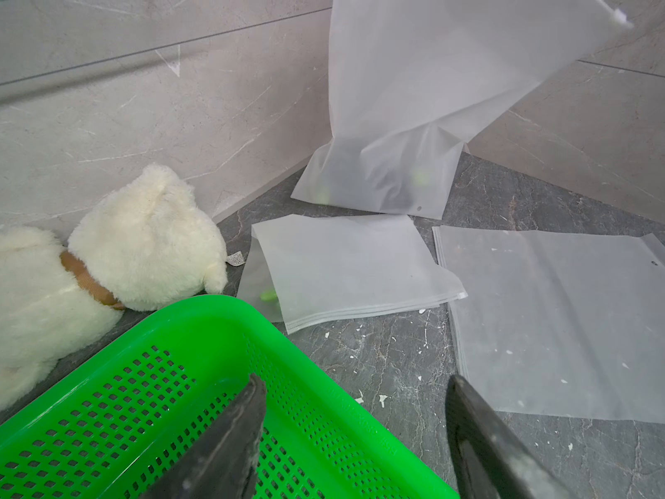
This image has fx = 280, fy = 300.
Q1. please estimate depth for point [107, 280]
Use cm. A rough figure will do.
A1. about 32 centimeters

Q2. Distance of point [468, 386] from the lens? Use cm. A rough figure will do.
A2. about 9 centimeters

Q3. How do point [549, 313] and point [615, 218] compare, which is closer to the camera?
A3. point [549, 313]

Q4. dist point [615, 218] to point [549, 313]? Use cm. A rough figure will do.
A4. about 27 centimeters

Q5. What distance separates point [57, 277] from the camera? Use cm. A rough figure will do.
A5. about 31 centimeters

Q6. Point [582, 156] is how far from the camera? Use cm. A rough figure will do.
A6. about 50 centimeters

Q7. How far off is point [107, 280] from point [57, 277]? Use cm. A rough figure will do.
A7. about 4 centimeters

